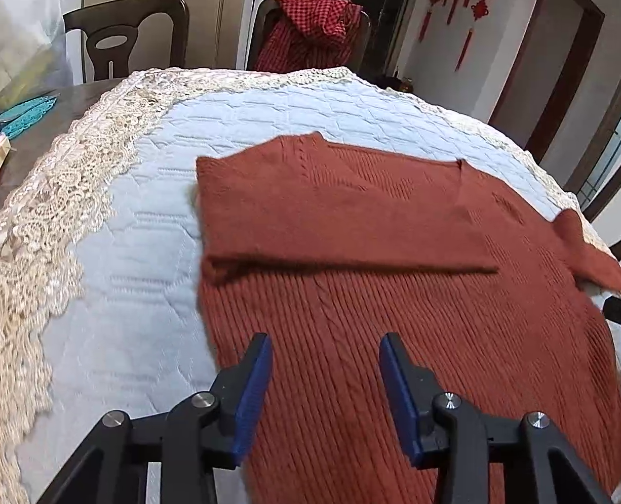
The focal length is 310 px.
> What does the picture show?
A rust-red ribbed garment lies partly folded on a table with a pale quilted, lace-edged cover, with two dark gripper jaws with blue pads in front.
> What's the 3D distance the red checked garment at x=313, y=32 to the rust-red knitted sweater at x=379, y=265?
Approx. 926 millimeters
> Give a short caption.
A robot gripper faces a rust-red garment on a lace-trimmed table.
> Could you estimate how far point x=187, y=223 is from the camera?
Approx. 211 millimeters
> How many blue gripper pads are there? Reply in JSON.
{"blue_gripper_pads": 2}
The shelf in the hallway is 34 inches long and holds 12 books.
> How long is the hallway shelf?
The hallway shelf is 34 inches long.
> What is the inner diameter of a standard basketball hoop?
18 inches (about 46 cm)
